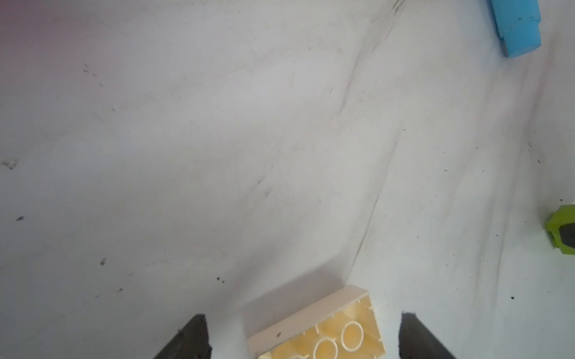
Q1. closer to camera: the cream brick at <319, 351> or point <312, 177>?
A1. the cream brick at <319, 351>

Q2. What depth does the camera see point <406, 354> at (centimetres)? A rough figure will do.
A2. 9 cm or so.

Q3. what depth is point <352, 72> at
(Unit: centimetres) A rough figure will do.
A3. It's roughly 18 cm from the lens.

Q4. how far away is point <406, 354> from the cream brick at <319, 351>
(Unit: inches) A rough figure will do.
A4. approx 2 in

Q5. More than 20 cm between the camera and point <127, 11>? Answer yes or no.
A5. no

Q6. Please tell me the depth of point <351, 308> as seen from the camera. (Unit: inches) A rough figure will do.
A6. Point <351, 308> sits about 5 in away.

